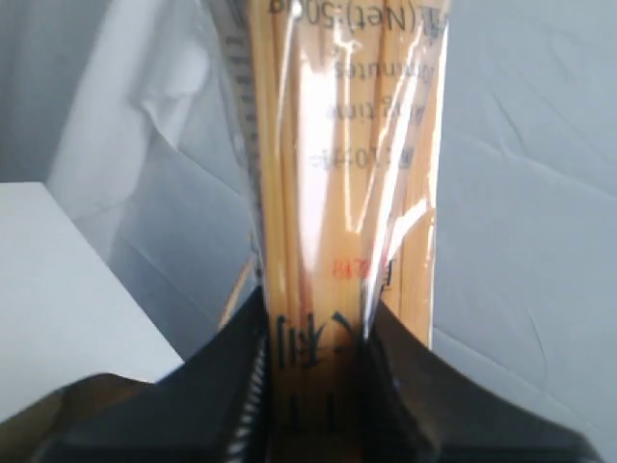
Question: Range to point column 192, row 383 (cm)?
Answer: around 7.5 cm

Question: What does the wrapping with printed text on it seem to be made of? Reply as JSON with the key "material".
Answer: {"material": "clear plastic"}

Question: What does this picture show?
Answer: It shows a see-through package of tan, noodle-like food between the dark fingers of a gripper, against a pale, wrinkled background.

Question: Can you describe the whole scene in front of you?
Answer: A clear plastic package with tan, noodle-like contents stands upright between dark gripper fingers, with its printed text upside down. Behind it are pale, wrinkled sheet-like surfaces. A flat white surface is at the left, with something brown below it.

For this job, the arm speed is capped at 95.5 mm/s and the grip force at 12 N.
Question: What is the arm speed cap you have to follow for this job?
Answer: The arm speed cap is 95.5 mm/s.

